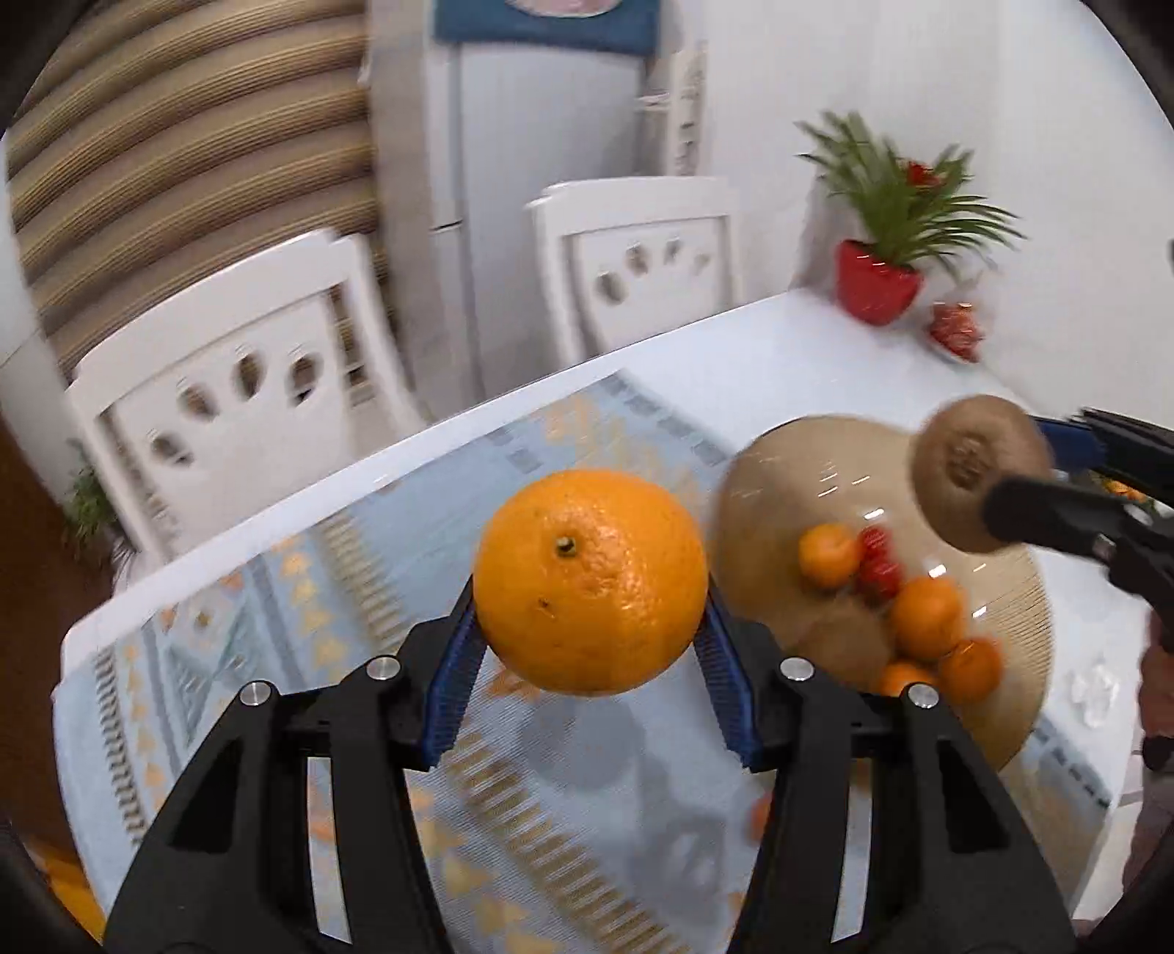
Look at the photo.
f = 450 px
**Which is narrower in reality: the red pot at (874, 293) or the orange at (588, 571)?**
the orange

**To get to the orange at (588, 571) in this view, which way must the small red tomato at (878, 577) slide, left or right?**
left

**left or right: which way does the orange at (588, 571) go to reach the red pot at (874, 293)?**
right

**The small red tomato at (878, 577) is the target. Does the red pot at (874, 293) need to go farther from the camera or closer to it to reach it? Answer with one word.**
closer

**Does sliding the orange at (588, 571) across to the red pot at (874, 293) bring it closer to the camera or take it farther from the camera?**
farther

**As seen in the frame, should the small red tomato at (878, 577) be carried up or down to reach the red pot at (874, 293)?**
up

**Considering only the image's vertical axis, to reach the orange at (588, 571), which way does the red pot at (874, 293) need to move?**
down

